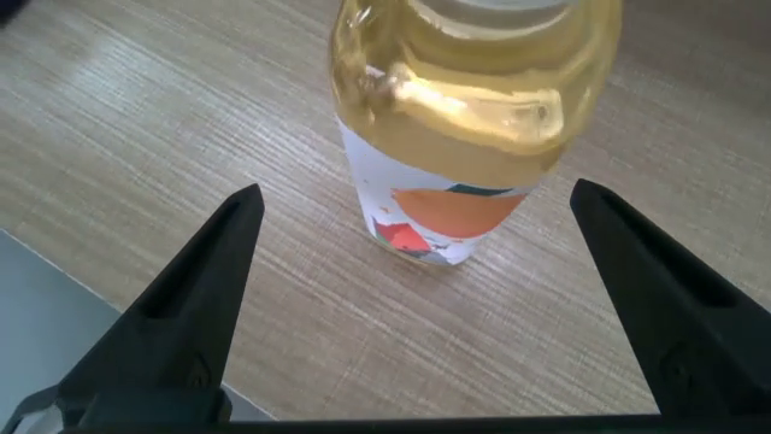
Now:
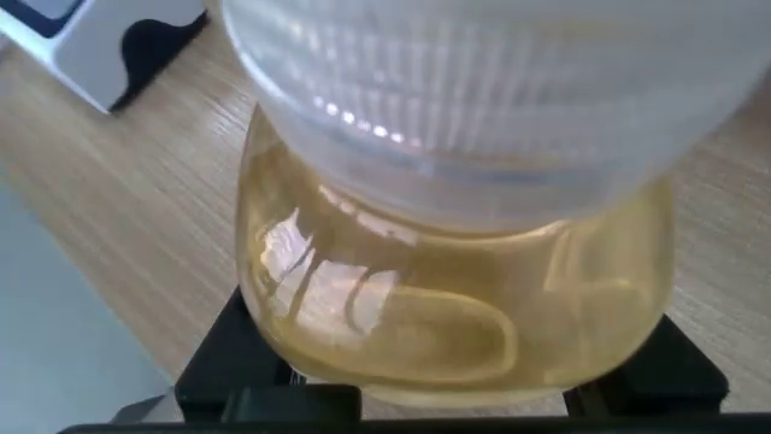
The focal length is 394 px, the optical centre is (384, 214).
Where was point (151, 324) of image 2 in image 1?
[60, 249]
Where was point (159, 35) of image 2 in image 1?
out of view
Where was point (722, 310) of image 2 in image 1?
[567, 182]
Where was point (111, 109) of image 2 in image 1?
out of view
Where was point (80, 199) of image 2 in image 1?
out of view
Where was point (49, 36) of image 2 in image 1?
out of view
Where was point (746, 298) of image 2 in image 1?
[583, 171]
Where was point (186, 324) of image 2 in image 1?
[100, 244]
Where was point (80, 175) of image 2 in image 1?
out of view
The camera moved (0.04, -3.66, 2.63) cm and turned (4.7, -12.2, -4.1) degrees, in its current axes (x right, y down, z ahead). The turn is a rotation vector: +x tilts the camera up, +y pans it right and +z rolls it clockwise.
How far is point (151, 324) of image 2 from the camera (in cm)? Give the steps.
Same point in image 1: (60, 249)
Lens distortion: small
With the camera's turn undone = (60, 249) rotated by (-4.7, 12.2, 4.1) degrees = (177, 257)
Shift in y = 257 − 324 = -67 px
Pixels from centre = 257 − 214 = 43 px
Depth = (focal length × move down − pixels from centre × move ahead) ÷ shift = (394 × (-3.66) − 43 × 2.63) ÷ (-67) = (-1442.04 − 113.09) ÷ (-67) = -1555.13 ÷ (-67) = 23.2 cm
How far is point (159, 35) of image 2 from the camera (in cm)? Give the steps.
Same point in image 1: out of view, so can't triangulate
Depth ≈ 28.3 cm
